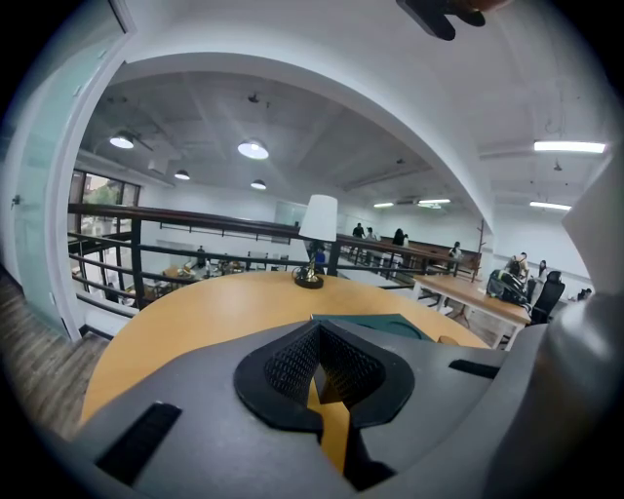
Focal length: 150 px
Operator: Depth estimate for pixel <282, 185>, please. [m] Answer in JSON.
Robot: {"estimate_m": 5.26}
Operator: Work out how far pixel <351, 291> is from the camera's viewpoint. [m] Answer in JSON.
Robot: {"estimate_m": 0.62}
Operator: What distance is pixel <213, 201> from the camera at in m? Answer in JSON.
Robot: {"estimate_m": 4.57}
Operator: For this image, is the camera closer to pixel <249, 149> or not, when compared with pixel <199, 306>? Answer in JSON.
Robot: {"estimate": false}
